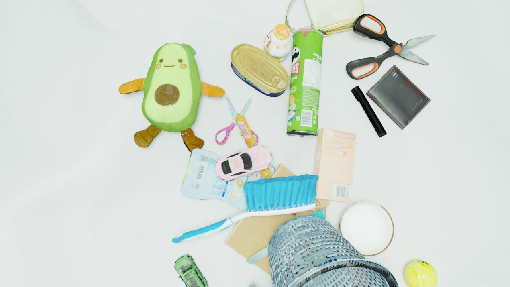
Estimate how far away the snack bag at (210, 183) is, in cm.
79.8
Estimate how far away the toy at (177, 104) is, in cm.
79.4
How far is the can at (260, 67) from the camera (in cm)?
83.4
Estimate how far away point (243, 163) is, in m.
0.748
